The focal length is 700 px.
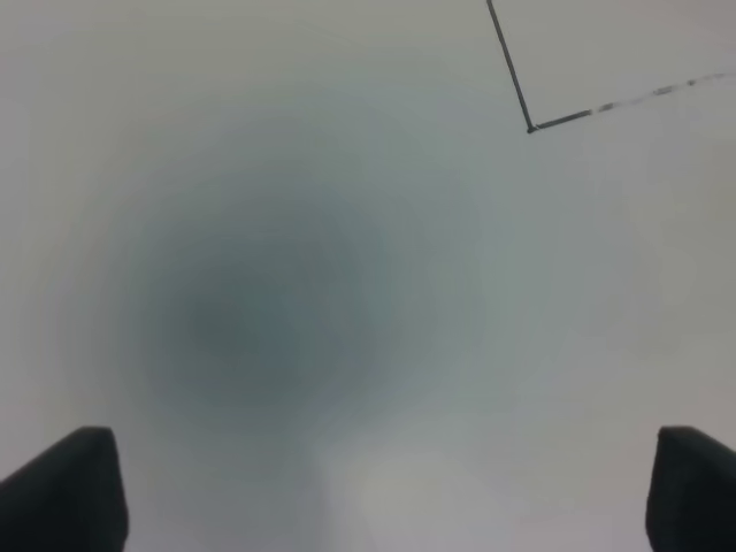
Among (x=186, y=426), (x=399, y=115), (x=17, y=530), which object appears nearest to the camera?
(x=17, y=530)

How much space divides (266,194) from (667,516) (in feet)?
0.93

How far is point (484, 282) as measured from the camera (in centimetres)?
37.5

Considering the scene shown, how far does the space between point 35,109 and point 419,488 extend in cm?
27.5

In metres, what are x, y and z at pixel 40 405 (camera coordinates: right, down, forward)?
(-0.162, 0.061, 0.343)

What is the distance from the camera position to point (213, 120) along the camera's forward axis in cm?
36.8

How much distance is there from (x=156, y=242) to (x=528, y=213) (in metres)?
0.20

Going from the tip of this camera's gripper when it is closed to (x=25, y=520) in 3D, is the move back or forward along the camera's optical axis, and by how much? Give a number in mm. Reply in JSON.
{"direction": "back", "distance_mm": 32}

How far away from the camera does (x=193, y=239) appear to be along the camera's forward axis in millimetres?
360

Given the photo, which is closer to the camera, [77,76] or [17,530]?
[17,530]

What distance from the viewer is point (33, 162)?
14.01 inches

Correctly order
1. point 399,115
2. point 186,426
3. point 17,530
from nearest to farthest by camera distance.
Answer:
point 17,530
point 186,426
point 399,115

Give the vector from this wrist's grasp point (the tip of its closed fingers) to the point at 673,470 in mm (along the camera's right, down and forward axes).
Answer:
(46, 1, -7)

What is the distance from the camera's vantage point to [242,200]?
365 mm

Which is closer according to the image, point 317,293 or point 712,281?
point 317,293

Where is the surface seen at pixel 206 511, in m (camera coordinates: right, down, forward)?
(-0.083, 0.113, 0.346)

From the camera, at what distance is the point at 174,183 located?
362 mm

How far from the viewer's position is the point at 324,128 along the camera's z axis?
37.4 cm

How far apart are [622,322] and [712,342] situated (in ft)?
0.17

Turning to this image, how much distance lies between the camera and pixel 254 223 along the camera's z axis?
0.36 meters

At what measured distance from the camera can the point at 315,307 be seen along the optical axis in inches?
14.31

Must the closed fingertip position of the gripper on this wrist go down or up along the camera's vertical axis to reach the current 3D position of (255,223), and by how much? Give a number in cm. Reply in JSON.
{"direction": "up", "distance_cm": 6.0}

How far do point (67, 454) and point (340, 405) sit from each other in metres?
0.26

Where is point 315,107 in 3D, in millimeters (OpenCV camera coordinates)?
(-31, -93, 375)

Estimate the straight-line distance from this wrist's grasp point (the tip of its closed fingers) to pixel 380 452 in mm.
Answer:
242

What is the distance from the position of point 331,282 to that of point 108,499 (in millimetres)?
251

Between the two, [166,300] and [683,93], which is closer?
[166,300]
